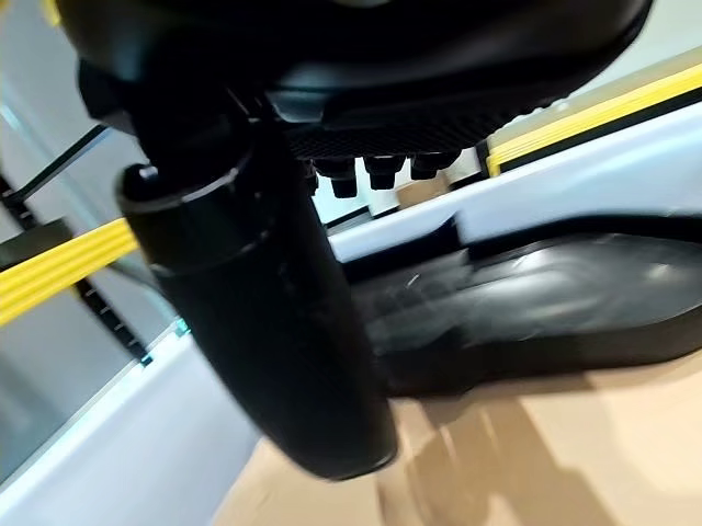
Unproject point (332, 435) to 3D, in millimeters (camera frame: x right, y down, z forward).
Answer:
(-4, 38, 78)

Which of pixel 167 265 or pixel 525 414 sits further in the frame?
pixel 525 414

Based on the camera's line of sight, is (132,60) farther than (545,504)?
No

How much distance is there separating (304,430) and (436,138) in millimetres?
69

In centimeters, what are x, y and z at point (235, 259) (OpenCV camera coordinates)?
(-1.9, -0.3, 5.4)

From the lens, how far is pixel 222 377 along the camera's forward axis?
0.227 ft

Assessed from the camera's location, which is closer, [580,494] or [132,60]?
[132,60]

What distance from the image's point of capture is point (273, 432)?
0.252 feet

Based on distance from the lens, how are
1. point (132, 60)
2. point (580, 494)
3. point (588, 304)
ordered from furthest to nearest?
point (588, 304), point (580, 494), point (132, 60)

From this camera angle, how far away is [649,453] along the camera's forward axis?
0.440 feet

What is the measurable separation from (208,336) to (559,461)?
0.537ft

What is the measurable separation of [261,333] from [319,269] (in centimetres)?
1.6

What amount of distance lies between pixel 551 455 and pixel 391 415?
111 millimetres

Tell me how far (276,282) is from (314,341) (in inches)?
0.59

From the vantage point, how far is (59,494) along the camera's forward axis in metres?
0.173

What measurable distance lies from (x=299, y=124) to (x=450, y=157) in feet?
0.193

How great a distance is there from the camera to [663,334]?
0.158 meters

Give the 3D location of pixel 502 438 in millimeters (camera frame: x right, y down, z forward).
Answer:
(77, 83, 166)

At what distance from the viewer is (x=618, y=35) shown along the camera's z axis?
0.045m

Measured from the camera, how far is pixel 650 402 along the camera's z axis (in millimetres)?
149

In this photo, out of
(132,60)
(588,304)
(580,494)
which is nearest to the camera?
(132,60)

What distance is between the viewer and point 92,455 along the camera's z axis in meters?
0.190

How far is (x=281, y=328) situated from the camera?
62 millimetres
